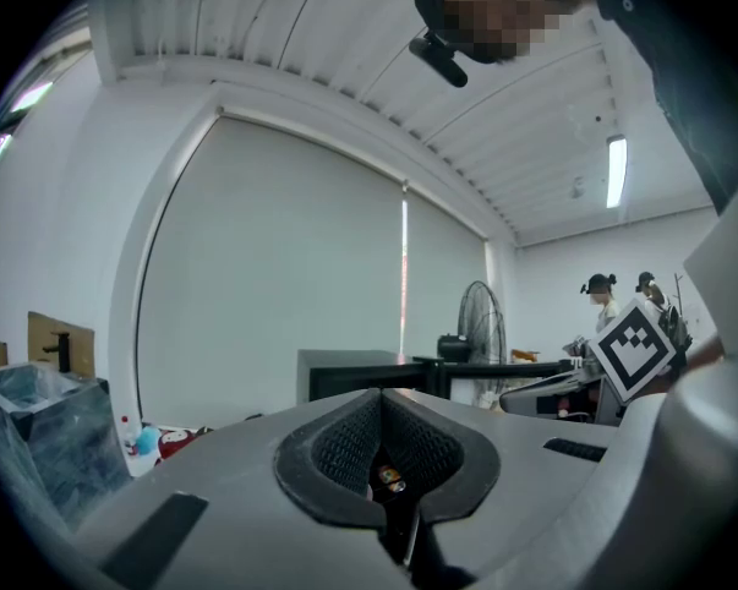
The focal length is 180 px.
Input: What is the direct line distance between the point at (x=298, y=269) and the point at (x=448, y=260)?
Options: 5797 millimeters | 3795 millimeters | 1626 millimeters | 2484 millimeters
Output: 1626 millimeters
Input: Pick the nearer of the fridge at pixel (x=345, y=371) and the point at (x=238, y=181).
Options: the point at (x=238, y=181) | the fridge at pixel (x=345, y=371)
Output: the fridge at pixel (x=345, y=371)
Input: What is the distance between the camera and the point at (x=448, y=260)?
Options: 528 millimeters | 272 millimeters | 1983 millimeters | 1023 millimeters
Output: 1983 millimeters
Input: As seen in the photo, which lies farther from the camera: the point at (x=298, y=269) or the point at (x=539, y=214)?
Options: the point at (x=298, y=269) | the point at (x=539, y=214)
Output: the point at (x=539, y=214)
Input: From the camera's point of view, is the point at (x=287, y=298) more than 590 millimeters away?
Options: No | Yes
Output: Yes
Input: Between the point at (x=289, y=165) and the point at (x=528, y=334), which is at greater depth?
Options: the point at (x=528, y=334) | the point at (x=289, y=165)
Output: the point at (x=528, y=334)
